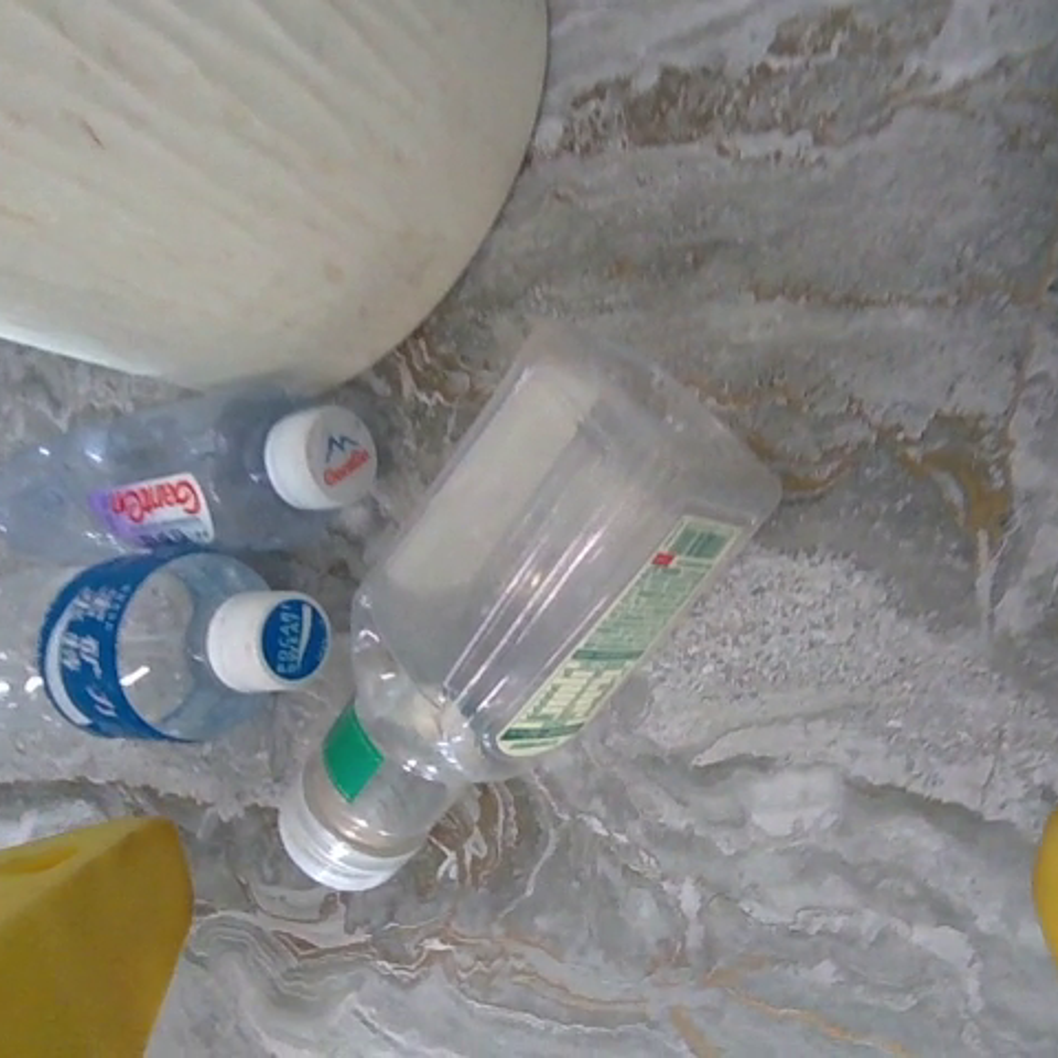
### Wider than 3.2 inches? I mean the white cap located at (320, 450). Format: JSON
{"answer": false}

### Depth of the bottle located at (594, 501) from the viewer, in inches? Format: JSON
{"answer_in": 7.0}

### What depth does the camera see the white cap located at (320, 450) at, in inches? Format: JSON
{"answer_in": 10.4}

